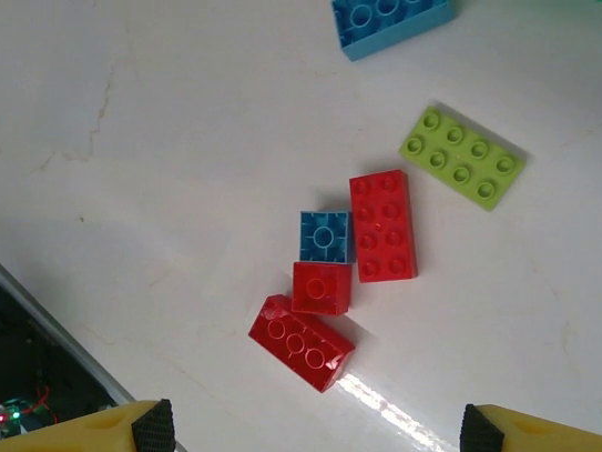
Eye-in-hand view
<question>If my eyes are on the lime green brick at (440,144) and I'm where the camera is, should I glance left or right to spot the small blue brick at (327,230)?</question>
<answer>Left.</answer>
<question>Looking through the back of a transparency of this image, is the small blue brick at (327,230) on the right or left of the lime green brick at (440,144)?</question>
<answer>Right.</answer>
<question>In top-left-origin pixel coordinates, is the y of the small blue brick at (327,230) minus the y of the lime green brick at (440,144) negative or positive?</question>
<answer>Positive.</answer>
